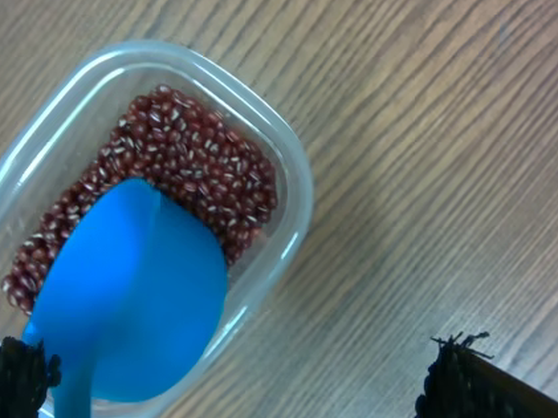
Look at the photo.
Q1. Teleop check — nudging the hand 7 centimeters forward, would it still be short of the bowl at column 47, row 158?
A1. Yes

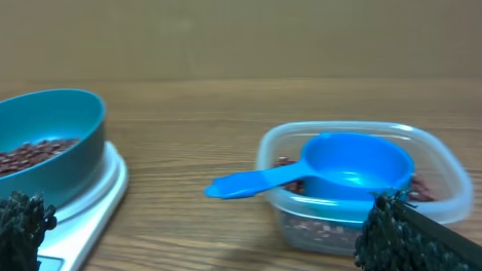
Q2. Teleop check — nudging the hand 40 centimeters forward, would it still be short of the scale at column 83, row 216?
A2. No

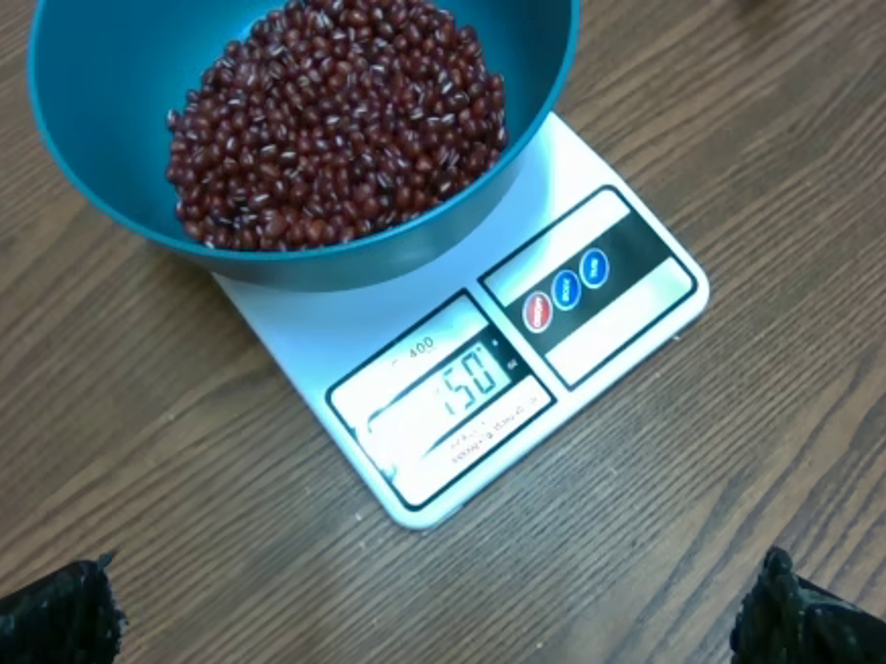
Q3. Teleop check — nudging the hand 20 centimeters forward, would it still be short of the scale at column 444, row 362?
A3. No

